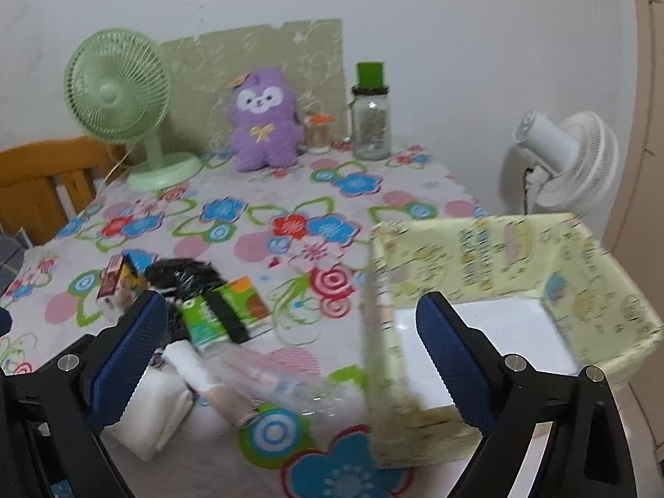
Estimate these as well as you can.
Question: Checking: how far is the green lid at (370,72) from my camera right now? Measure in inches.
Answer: 21.0 inches.

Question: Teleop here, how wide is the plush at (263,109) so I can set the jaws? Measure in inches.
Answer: 4.9 inches.

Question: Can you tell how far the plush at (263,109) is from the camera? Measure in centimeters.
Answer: 59.6 centimeters.

